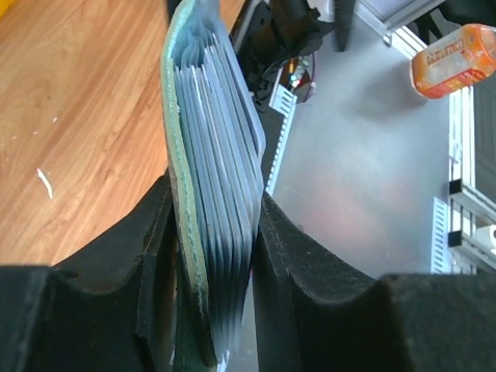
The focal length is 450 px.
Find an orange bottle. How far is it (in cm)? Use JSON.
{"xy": [460, 60], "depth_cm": 82.2}
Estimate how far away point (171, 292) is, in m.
0.106
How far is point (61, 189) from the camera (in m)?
0.465
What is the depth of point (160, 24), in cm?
60.9
